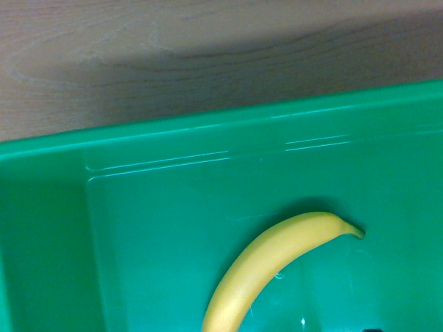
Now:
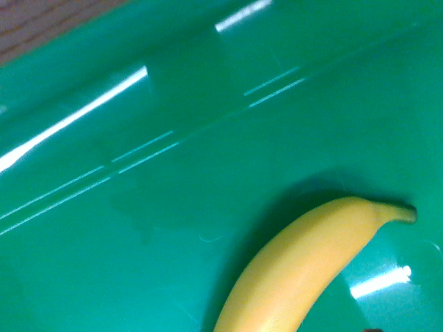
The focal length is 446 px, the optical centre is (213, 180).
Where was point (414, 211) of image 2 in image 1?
[364, 233]
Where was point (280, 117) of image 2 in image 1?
[305, 160]
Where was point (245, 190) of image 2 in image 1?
[275, 193]
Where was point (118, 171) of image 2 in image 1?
[211, 163]
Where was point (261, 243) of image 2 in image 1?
[275, 225]
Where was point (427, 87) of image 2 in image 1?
[390, 168]
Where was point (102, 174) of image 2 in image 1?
[203, 162]
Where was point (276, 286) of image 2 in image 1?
[277, 244]
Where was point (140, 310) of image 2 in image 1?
[199, 240]
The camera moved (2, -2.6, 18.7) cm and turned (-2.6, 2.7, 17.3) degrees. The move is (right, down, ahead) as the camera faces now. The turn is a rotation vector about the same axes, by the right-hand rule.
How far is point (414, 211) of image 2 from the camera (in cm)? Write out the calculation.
Same point in image 1: (364, 233)
Lens distortion: small
Corrected for the turn = (364, 233) rotated by (2.6, -2.7, -17.3) degrees = (347, 169)
Parallax in x = 347 - 414 = -67 px
Pixels from centre = 347 - 213 = 134 px
Depth = (focal length · move right - pixels from centre · move ahead) / parallax = (446 · 2 - 134 · 18.7) / (-67) = (892 - 2505.8) / (-67) = -1613.8 / (-67) = 24.1 cm
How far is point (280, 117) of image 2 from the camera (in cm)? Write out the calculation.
Same point in image 1: (305, 160)
Lens distortion: small
Corrected for the turn = (305, 160) rotated by (2.6, -2.7, -17.3) degrees = (271, 117)
Parallax in x = 271 - 280 = -9 px, too small to triangulate
Depth by eye ≈ 22.9 cm
